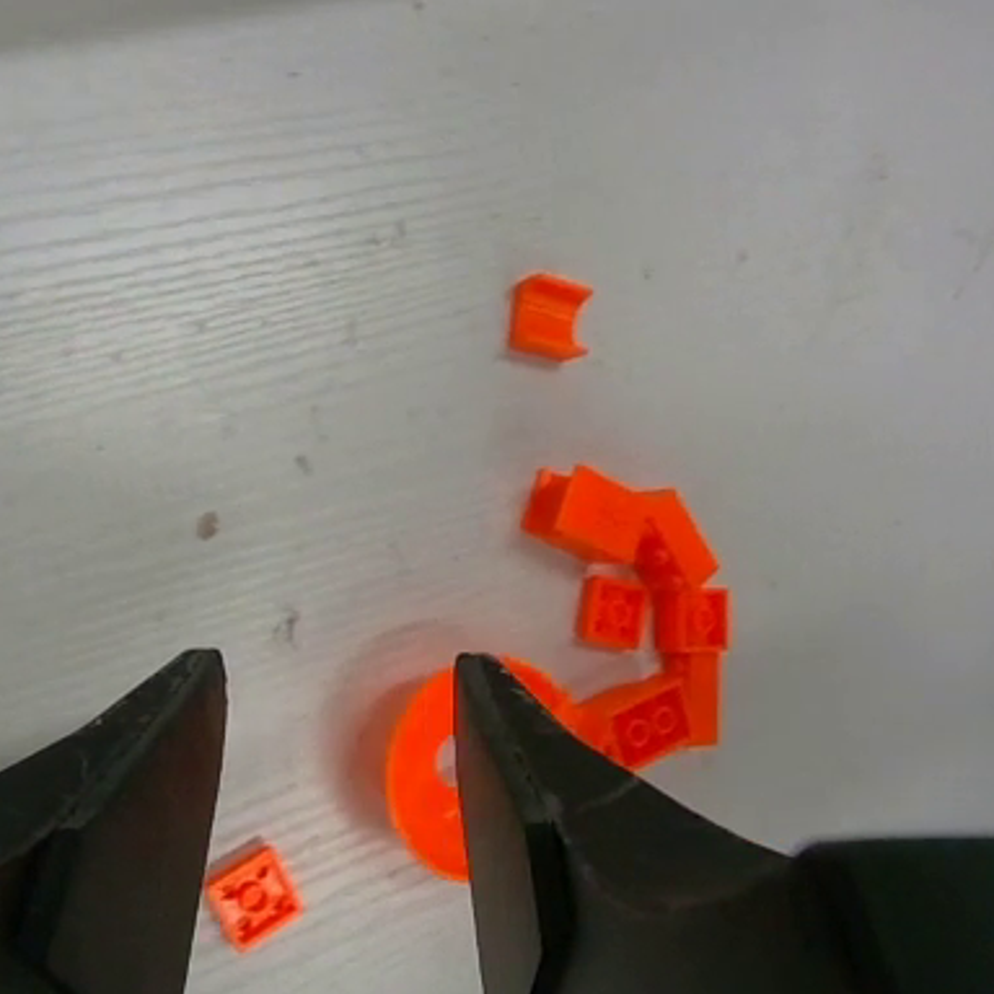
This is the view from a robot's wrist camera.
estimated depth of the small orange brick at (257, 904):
0.209 metres
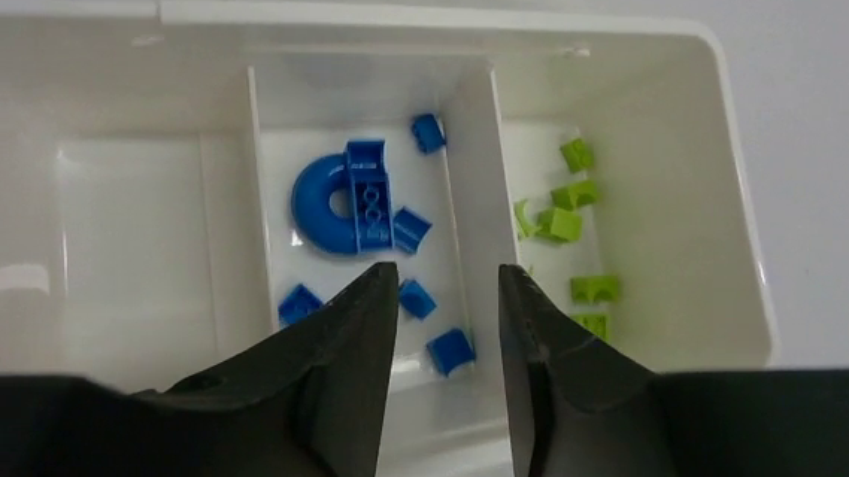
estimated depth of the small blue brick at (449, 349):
0.259 metres
